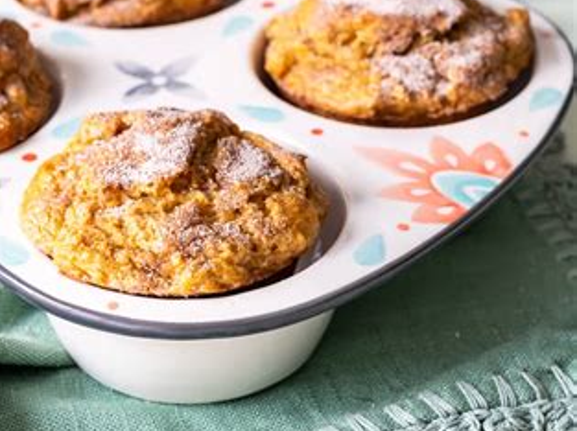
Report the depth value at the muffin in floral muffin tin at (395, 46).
77 cm.
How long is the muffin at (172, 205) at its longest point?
8 cm.
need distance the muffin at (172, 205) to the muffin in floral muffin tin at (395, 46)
10 cm.
